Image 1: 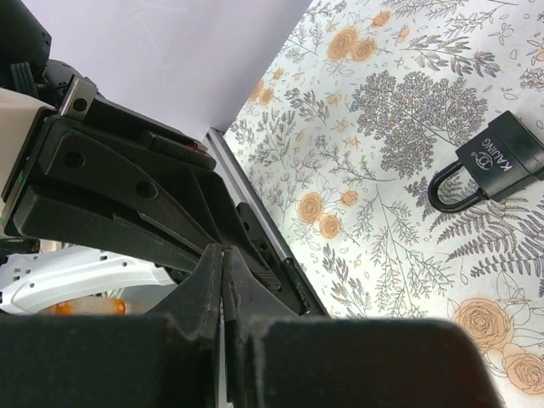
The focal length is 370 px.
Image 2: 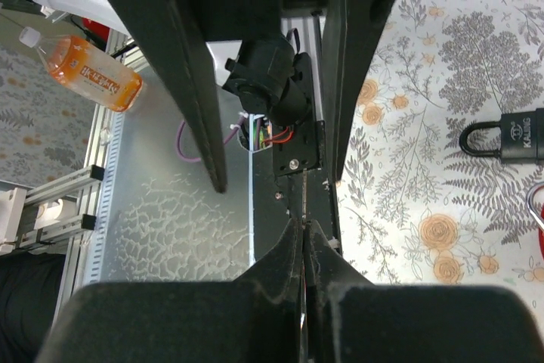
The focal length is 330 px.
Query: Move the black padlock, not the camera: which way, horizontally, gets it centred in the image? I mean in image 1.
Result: left
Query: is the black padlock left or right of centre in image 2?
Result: right
